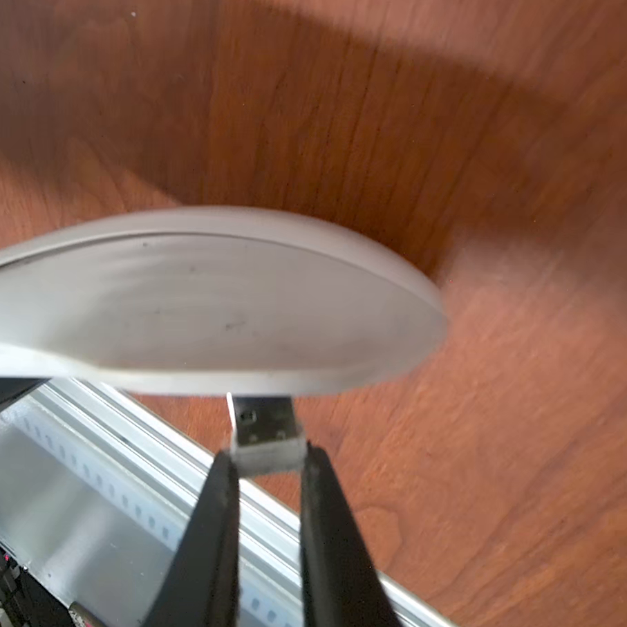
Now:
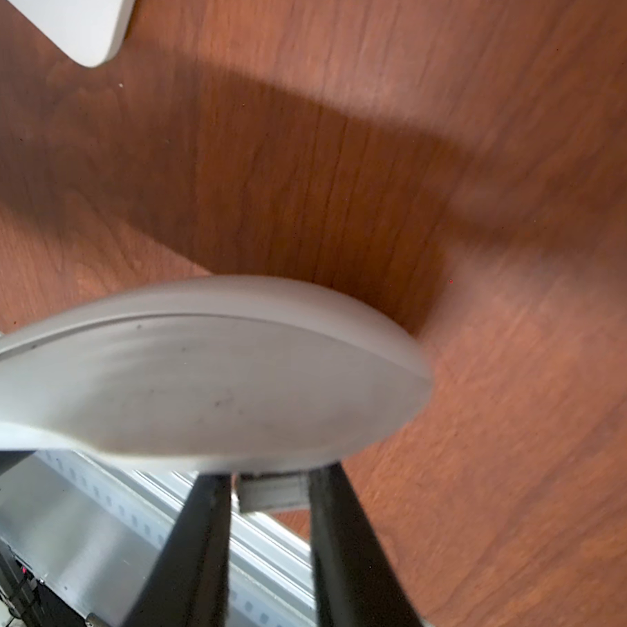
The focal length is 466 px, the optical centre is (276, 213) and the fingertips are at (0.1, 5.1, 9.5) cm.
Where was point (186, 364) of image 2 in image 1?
[196, 284]
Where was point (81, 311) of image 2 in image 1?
[82, 228]
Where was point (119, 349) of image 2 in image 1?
[123, 267]
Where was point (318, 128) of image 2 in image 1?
[346, 53]
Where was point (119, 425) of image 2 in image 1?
[121, 344]
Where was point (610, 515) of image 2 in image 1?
out of view
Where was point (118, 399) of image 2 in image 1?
[121, 319]
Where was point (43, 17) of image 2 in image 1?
out of view
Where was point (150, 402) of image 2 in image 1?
[156, 322]
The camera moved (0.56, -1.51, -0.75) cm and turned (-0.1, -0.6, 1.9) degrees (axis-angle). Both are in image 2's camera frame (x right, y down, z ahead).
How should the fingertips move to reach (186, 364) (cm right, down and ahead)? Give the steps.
Match in image 1: (196, 284)
Lens distortion: small
Without the rotation = (196, 284) rotated by (0.1, 0.6, -1.9) degrees = (203, 286)
Shift in y = 286 - 364 = -78 px
Pixels from centre = 286 - 213 = 73 px
Depth = (focal length * move down - pixels from centre * move ahead) / shift = (466 * (-1.51) - 73 * (-0.75)) / (-78) = (-703.66 - (-54.75)) / (-78) = -648.91 / (-78) = 8.3 cm
Right of the camera ≈ -1.6 cm
Down from the camera ≈ 2.5 cm
From the fingertips = (right, down, depth) - fingertips = (-1.6, 2.5, 8.3) - (0.1, 5.1, 9.5) = (-1.7, -2.6, -1.2) cm
If I closed now, would that point be between the fingertips? no
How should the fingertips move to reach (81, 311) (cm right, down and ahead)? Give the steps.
Match in image 1: (82, 228)
Lens distortion: small
Without the rotation = (82, 228) rotated by (0.1, 0.6, -1.9) degrees = (88, 233)
Shift in y = 233 - 311 = -78 px
Pixels from centre = 233 - 213 = 20 px
Depth = (focal length * move down - pixels from centre * move ahead) / shift = (466 * (-1.51) - 20 * (-0.75)) / (-78) = (-703.66 - (-15)) / (-78) = -688.66 / (-78) = 8.8 cm
Right of the camera ≈ -3.7 cm
Down from the camera ≈ 1.7 cm
From the fingertips = (right, down, depth) - fingertips = (-3.7, 1.7, 8.8) - (0.1, 5.1, 9.5) = (-3.8, -3.4, -0.7) cm
If I closed now, would that point be between the fingertips? no
